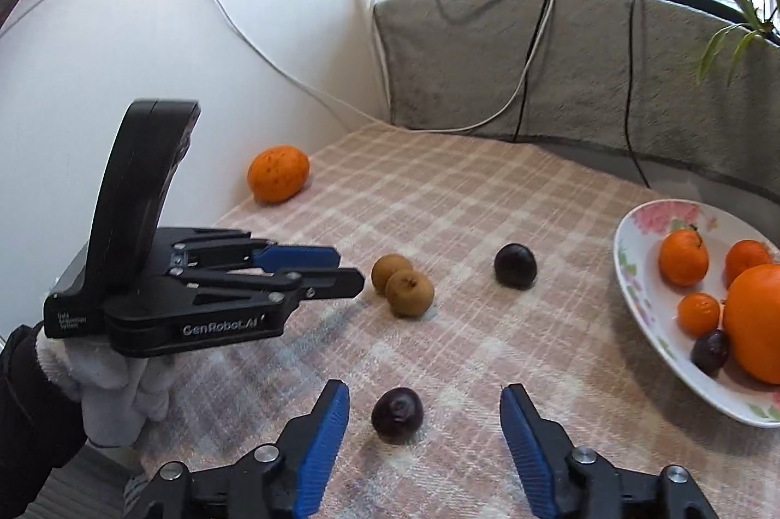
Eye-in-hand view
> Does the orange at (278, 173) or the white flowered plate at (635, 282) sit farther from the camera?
The orange, it's more distant.
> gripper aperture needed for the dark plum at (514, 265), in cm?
Around 2.8 centimetres, I'd say.
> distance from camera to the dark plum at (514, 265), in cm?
The dark plum at (514, 265) sits about 19.6 centimetres away.
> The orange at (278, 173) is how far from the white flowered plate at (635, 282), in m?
roughly 0.334 metres
